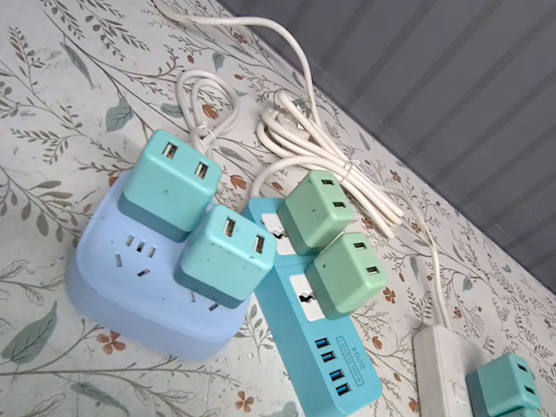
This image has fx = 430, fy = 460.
### A tray lid slides in from the camera's right side. Which is hidden first: the pale blue socket block located at column 503, row 390 or the blue power strip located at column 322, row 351? Return JSON.
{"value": "the pale blue socket block"}

### As a shutter curtain closes across the frame starting from the left, which is hidden last, the blue power strip or the pale blue socket block located at column 503, row 390? Return JSON.
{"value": "the pale blue socket block"}

